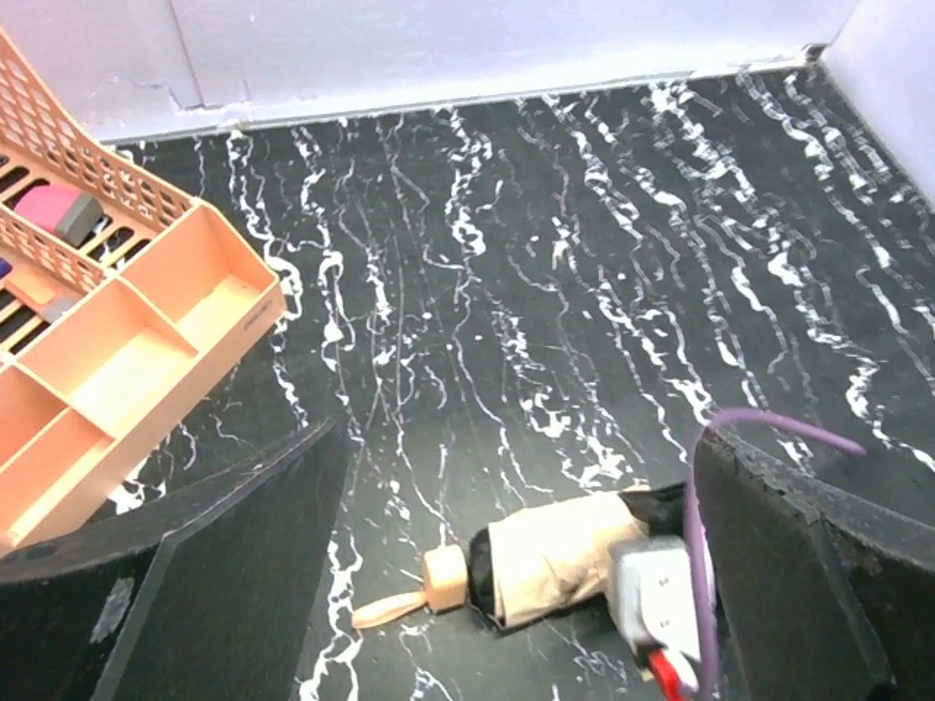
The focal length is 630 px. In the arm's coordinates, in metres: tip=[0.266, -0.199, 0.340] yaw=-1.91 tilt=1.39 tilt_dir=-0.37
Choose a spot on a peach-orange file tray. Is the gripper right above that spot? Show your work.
Peach-orange file tray: at (51, 402)
Going straight down, the gripper lands at: (444, 613)
Gap right in the picture ≈ -0.265 m
Gap up in the picture ≈ 0.117 m
Picture right, in the arm's axes = (cos(yaw), sin(yaw)) = (cos(-1.91), sin(-1.91)) = (-0.333, -0.943)
Picture up, in the arm's axes = (-sin(yaw), cos(yaw)) = (0.943, -0.333)
Move = gap right × picture right + gap up × picture up = -0.265 × (-0.333, -0.943) + 0.117 × (0.943, -0.333) = (0.199, 0.211) m
Target = tip + move = (0.266, -0.199) + (0.199, 0.211) = (0.465, 0.012) m
Length of the move = √(0.199² + 0.211²) = 0.290 m
Lined up (within 0.02 m)? 0.290 ≥ 0.02, so no
